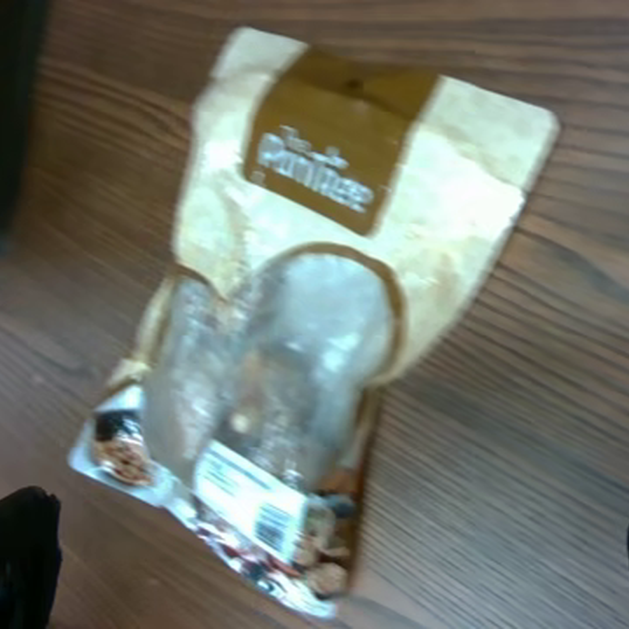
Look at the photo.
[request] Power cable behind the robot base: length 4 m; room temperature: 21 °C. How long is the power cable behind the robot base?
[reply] 4 m
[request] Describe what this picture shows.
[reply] A mostly empty cream and brown pouch with a clear window lies on a dark wood-grain surface, with dark gripper parts at the edge of the view.
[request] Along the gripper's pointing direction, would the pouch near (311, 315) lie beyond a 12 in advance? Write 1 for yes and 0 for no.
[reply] 0
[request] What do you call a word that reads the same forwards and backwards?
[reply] It is called a palindrome.
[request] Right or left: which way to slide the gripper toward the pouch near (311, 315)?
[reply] left
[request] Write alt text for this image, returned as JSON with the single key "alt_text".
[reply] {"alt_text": "Blurry overhead view of a cream and brown pouch with a clear window on a wood-grain surface"}
